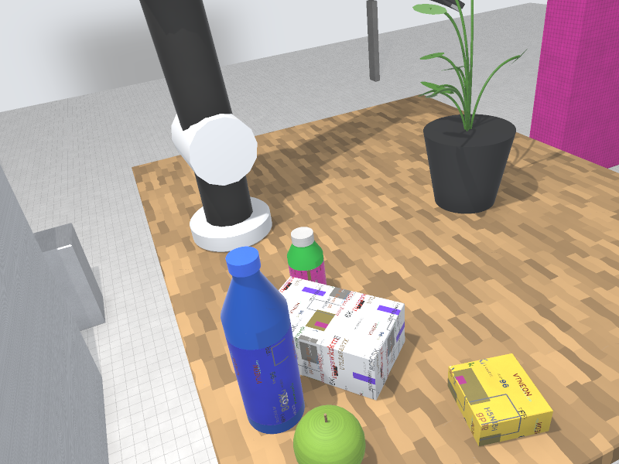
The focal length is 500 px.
Input: Measure the straight-line distance from the box at <344, 335> to the bottle at <261, 346>. Use inches.
Output: 4.9 in.
Input: If you measured straight from the spot at <394, 337> to the spot at <201, 193> with a ruler, what would you get? Use inches.
Output: 16.6 in.
Input: Depth-wise, the bottle at <261, 346> or the box at <344, 335>: which comes first?
Output: The bottle.
Input: What's the camera depth reading for the spot at <265, 216>? Use inches.
Output: 33.9 in.
Input: Guess how far the spot at <394, 337> is from the lens. Use inches.
Output: 22.7 in.
Input: The spot at <213, 95> is how far from the spot at <308, 317>? Use inches.
Output: 14.4 in.
Input: How much distance separates the camera from the spot at <189, 288>? Use inches.
Output: 30.2 in.
